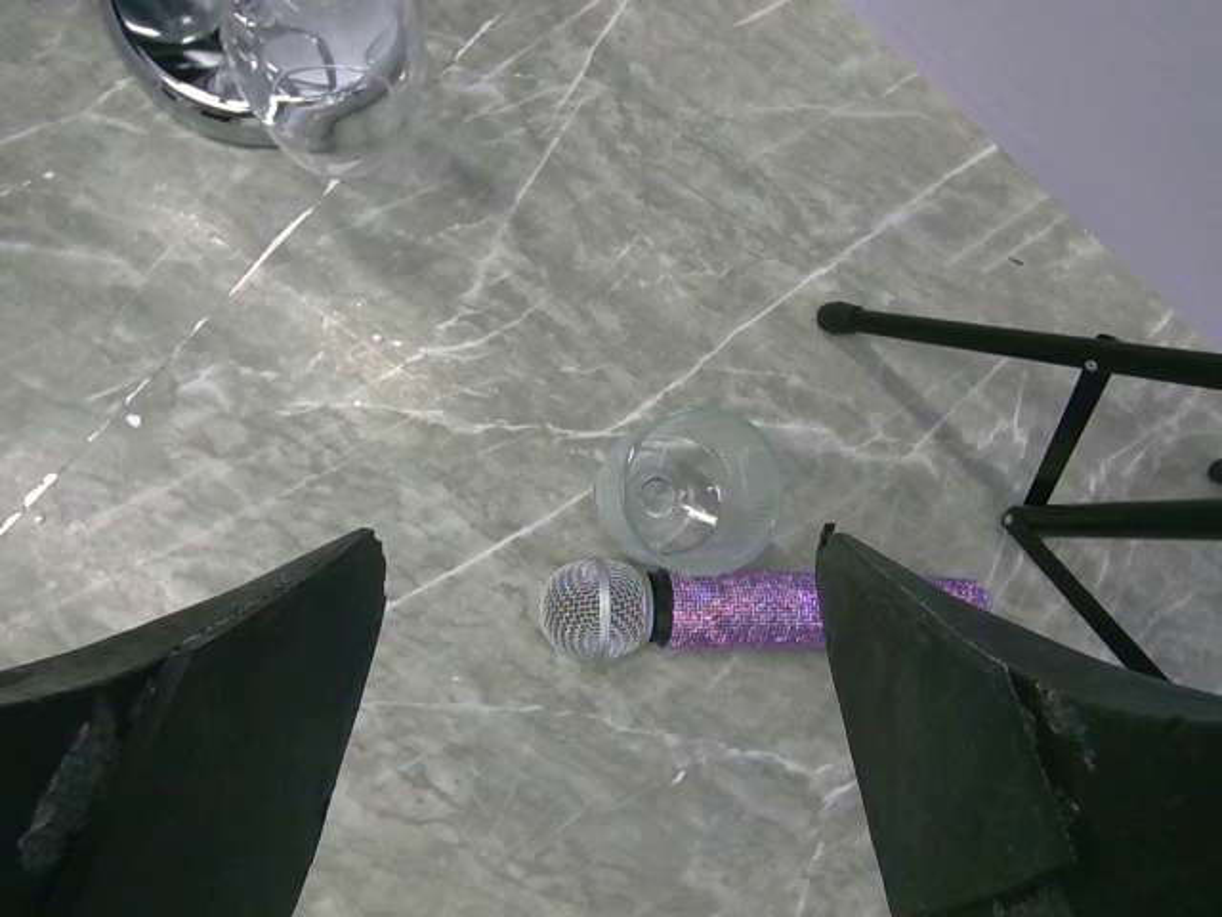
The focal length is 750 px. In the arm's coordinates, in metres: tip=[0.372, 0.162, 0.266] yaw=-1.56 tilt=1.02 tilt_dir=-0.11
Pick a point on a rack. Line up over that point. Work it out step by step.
Rack: at (182, 58)
Spot straight below the gripper: (528, 549)
Gap right in the image ≈ -0.176 m
Gap up in the image ≈ 0.238 m
Image right, in the arm's axes = (cos(yaw), sin(yaw)) = (cos(-1.56), sin(-1.56)) = (0.011, -1.000)
Image up, in the arm's axes = (-sin(yaw), cos(yaw)) = (1.000, 0.011)
Move = gap right × image right + gap up × image up = -0.176 × (0.011, -1.000) + 0.238 × (1.000, 0.011) = (0.236, 0.179) m
New position = tip + move = (0.372, 0.162) + (0.236, 0.179) = (0.608, 0.341) m
Distance to move = √(0.236² + 0.179²) = 0.296 m
Lined up to begin with (within 0.02 m)? 0.296 ≥ 0.02, so no
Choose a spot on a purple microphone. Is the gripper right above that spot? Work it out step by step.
Purple microphone: at (745, 608)
Spot straight below the gripper: (528, 549)
Gap right in the image ≈ 0.106 m
Gap up in the image ≈ -0.029 m
Image right, in the arm's axes = (cos(yaw), sin(yaw)) = (cos(-1.56), sin(-1.56)) = (0.011, -1.000)
Image up, in the arm's axes = (-sin(yaw), cos(yaw)) = (1.000, 0.011)
Move = gap right × image right + gap up × image up = 0.106 × (0.011, -1.000) + (-0.029) × (1.000, 0.011) = (-0.028, -0.106) m
New position = tip + move = (0.372, 0.162) + (-0.028, -0.106) = (0.344, 0.056) m
Distance to move = √((-0.028)² + (-0.106)²) = 0.110 m
Lined up (within 0.02 m)? 0.110 ≥ 0.02, so no
